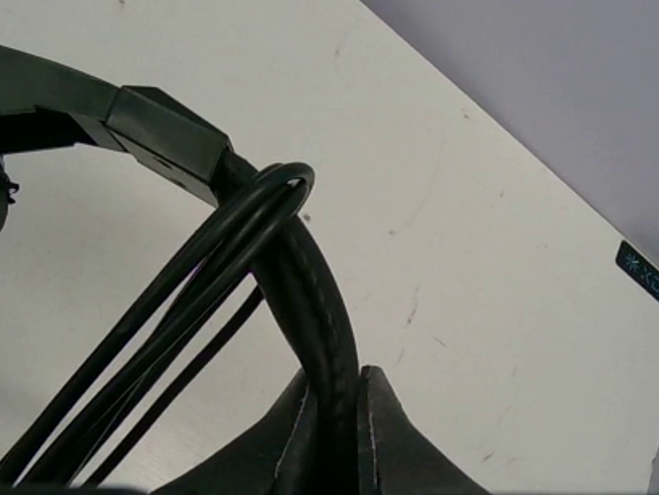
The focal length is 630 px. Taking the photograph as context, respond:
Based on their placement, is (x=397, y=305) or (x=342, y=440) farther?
(x=397, y=305)

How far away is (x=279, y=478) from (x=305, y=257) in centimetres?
4.8

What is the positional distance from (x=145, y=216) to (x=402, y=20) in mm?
312

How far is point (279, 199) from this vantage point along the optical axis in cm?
12.6

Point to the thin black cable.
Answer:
(200,278)

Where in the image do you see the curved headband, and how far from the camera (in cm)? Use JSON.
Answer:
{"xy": [313, 294], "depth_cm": 12.1}

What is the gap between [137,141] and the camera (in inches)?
5.16

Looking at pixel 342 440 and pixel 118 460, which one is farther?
pixel 118 460

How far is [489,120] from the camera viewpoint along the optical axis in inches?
23.96

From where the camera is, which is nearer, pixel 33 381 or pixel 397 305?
pixel 33 381

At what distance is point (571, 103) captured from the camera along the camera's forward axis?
1.865 feet

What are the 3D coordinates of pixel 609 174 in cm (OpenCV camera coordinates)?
(26.9, -6.9, 59.7)

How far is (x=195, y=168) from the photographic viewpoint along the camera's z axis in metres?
0.13

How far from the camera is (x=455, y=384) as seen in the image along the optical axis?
490 mm

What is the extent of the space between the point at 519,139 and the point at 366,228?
21.2 centimetres

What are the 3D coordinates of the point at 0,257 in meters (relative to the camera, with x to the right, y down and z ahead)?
(-0.200, 0.007, 0.396)

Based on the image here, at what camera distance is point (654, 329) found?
0.60 m

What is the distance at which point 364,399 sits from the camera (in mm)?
125

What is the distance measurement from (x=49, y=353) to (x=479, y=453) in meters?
0.32
